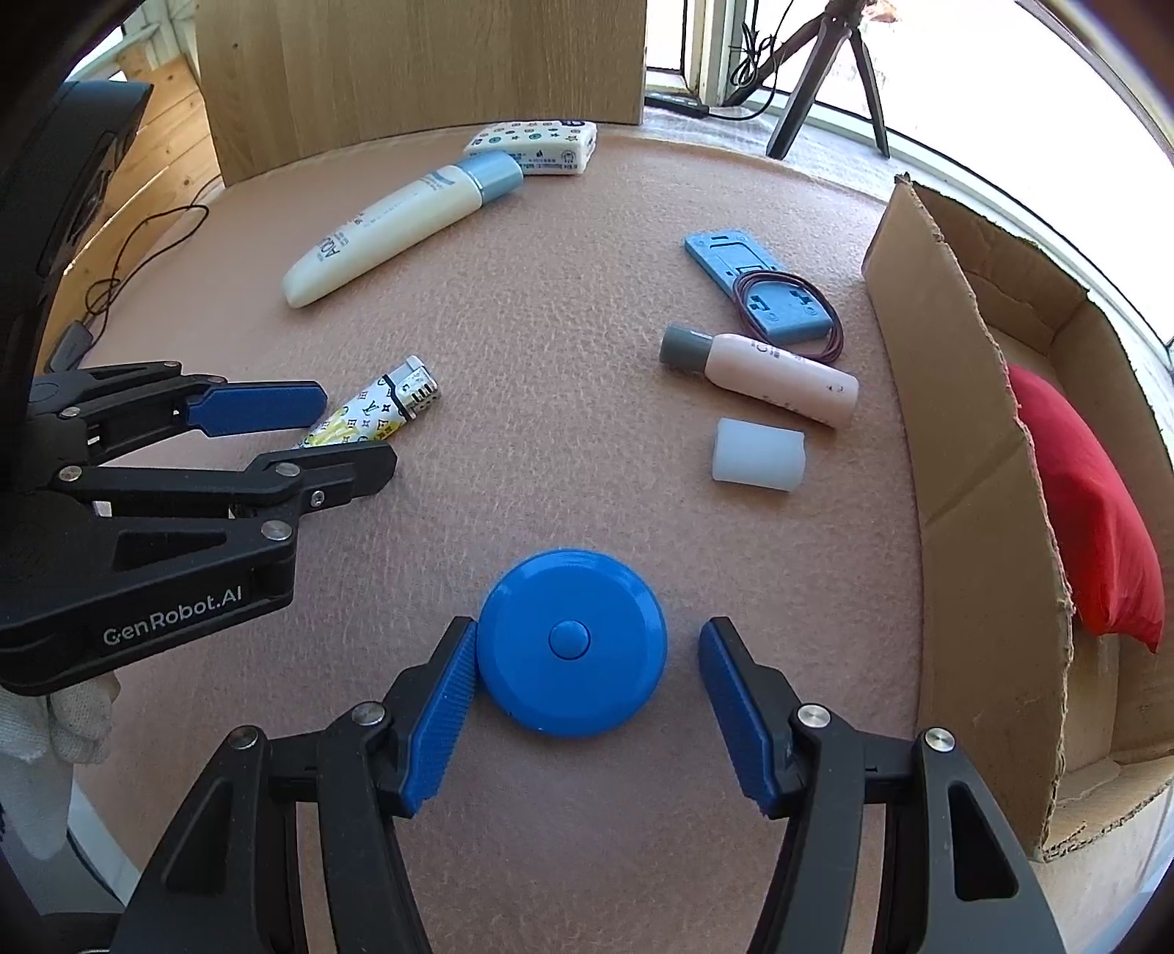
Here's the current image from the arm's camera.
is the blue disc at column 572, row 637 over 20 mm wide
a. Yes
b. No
a. Yes
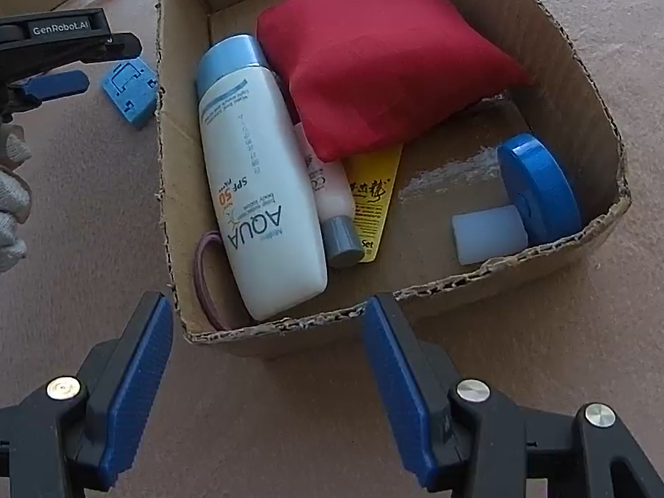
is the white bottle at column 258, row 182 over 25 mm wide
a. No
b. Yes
b. Yes
